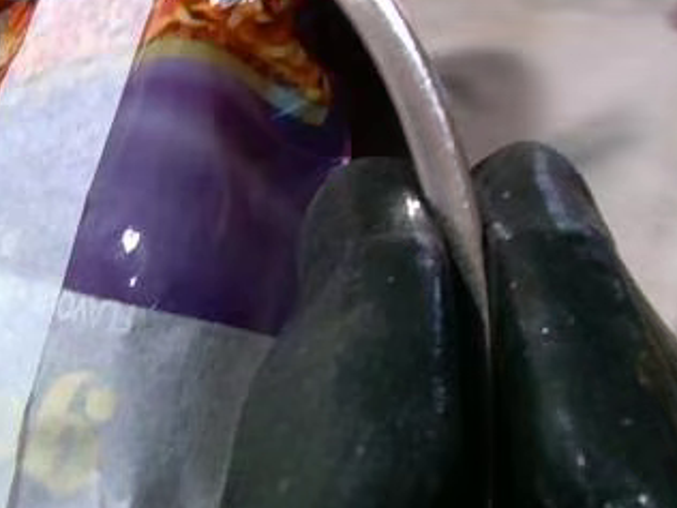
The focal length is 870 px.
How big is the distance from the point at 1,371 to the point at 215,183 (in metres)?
0.035

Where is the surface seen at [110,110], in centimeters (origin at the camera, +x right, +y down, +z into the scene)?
(-2.9, -1.8, 10.9)

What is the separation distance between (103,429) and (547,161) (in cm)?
5.8

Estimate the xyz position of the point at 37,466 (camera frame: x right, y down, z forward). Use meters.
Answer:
(-0.035, 0.024, 0.105)

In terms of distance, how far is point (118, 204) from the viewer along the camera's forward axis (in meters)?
0.105

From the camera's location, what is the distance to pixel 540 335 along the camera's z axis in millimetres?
64

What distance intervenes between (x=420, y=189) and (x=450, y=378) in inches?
1.18

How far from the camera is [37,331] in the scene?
10.7cm

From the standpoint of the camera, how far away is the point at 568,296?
0.214ft

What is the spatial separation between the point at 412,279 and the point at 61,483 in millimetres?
57

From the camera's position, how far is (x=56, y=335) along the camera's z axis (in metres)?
0.106

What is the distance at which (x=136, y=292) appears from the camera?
103 mm

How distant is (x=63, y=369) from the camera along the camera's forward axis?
0.105 metres

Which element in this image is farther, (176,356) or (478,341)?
(176,356)

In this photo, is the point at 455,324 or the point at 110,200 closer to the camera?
the point at 455,324

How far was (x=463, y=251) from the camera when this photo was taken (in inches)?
3.06

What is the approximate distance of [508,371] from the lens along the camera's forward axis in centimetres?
6.6

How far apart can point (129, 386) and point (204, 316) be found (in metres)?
0.011

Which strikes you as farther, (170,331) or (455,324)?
(170,331)

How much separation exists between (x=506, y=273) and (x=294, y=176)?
0.157 ft

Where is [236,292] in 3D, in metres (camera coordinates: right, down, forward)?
(-0.012, 0.004, 0.106)
